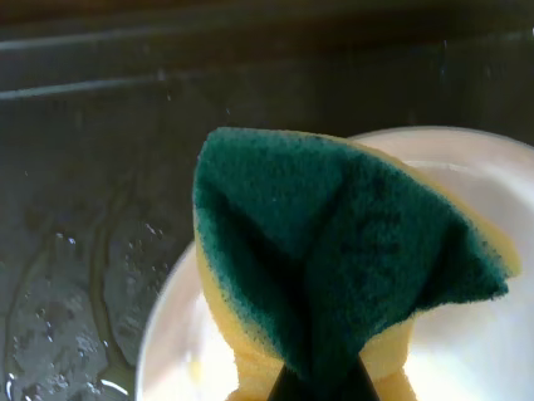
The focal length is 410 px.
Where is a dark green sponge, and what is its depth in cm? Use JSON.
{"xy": [342, 249], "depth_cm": 8.4}
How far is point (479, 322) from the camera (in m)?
0.16
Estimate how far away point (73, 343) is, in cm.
14.6
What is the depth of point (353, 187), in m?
0.08
